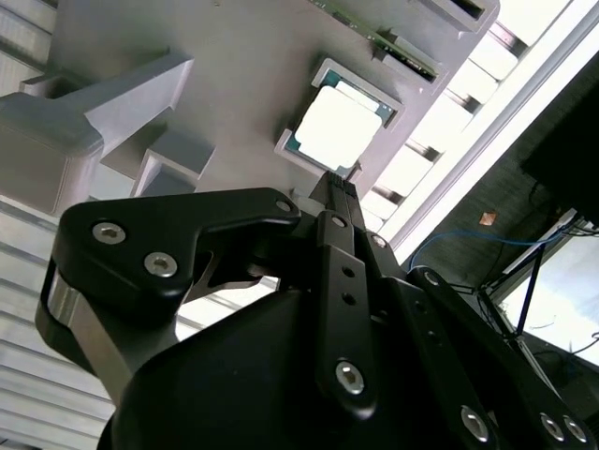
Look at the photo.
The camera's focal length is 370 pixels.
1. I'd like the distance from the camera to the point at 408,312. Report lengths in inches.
about 3.6 inches
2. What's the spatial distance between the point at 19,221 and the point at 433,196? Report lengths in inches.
about 12.5 inches
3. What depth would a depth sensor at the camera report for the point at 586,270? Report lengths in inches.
about 47.2 inches
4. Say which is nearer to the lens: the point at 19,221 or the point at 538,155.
the point at 19,221
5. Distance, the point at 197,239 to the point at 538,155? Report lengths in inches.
about 50.7 inches
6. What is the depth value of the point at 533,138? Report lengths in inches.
about 43.8 inches
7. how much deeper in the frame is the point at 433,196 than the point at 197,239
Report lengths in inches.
about 7.3 inches
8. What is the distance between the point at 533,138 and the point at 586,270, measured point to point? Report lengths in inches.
about 18.9 inches
